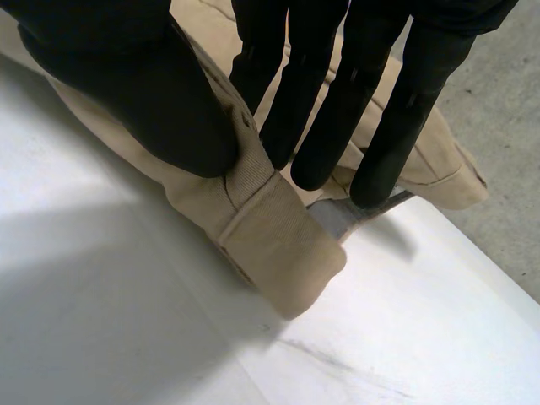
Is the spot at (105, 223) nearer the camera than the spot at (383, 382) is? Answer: Yes.
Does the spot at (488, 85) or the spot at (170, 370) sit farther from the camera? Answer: The spot at (488, 85).
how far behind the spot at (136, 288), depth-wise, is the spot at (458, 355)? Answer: 99 millimeters.
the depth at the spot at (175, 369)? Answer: 111 millimeters.
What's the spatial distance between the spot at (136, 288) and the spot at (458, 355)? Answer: 216 millimeters.
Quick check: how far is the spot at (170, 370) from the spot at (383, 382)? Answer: 107 millimeters.
